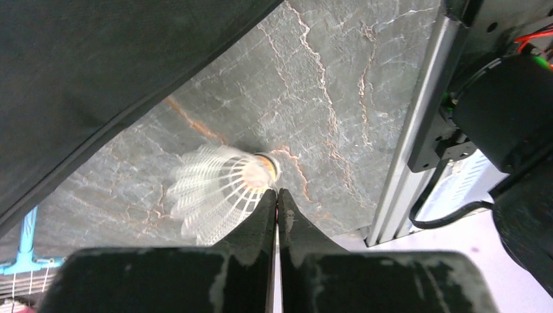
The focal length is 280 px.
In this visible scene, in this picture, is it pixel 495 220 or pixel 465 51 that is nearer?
pixel 495 220

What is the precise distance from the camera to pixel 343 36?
0.158m

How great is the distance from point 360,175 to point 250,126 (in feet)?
0.451

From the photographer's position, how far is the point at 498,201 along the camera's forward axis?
0.158m

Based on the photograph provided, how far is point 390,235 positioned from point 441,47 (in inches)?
12.98

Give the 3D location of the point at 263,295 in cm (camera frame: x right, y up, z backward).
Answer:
(-0.3, -2.7, -5.5)

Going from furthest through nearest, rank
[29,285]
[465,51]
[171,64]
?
[29,285], [465,51], [171,64]

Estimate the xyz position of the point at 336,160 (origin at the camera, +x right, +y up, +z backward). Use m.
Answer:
(0.048, -0.002, -0.248)

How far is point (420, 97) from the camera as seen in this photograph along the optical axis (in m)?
0.213

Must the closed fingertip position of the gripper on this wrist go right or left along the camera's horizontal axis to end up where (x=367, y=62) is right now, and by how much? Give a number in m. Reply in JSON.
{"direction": "right", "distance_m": 0.056}

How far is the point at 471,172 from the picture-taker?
33.4cm

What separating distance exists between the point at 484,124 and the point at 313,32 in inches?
4.89

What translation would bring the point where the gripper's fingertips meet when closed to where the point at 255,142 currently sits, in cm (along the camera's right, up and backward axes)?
(-1.7, 3.0, -5.6)

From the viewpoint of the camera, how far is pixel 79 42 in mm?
83

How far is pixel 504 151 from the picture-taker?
0.173 meters

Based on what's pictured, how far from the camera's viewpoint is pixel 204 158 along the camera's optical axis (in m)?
0.200

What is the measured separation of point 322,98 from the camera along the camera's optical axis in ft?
0.622

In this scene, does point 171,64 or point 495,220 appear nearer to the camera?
point 171,64

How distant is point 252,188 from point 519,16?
19.8cm

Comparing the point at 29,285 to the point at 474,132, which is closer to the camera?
the point at 474,132

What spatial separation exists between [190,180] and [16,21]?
143 millimetres

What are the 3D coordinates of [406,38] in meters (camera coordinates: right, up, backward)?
(0.076, 0.073, -0.170)

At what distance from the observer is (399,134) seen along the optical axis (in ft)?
0.800

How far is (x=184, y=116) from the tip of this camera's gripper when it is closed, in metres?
0.075

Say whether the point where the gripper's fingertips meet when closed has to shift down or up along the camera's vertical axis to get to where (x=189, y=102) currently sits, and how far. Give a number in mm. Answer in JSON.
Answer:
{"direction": "up", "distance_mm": 51}

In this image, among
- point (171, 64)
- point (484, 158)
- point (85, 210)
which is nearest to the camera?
point (171, 64)

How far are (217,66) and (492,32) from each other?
0.171 meters
